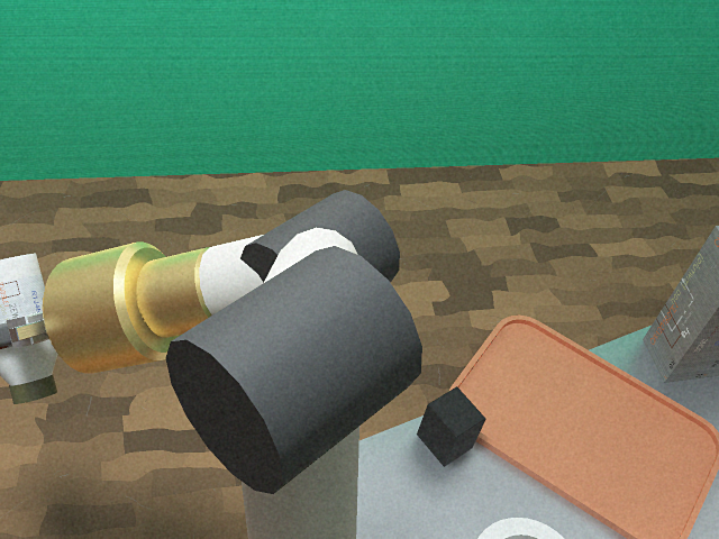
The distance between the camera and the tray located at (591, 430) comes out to 105.6 centimetres.
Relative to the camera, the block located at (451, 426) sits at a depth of 96.0 centimetres.
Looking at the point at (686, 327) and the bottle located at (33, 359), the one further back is the point at (686, 327).
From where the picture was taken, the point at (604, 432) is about 105.7 centimetres away.
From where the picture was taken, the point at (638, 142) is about 135.1 centimetres away.
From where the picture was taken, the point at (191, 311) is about 56.6 centimetres away.
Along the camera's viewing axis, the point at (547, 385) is 108.8 centimetres out.
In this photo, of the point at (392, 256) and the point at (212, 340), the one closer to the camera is the point at (212, 340).
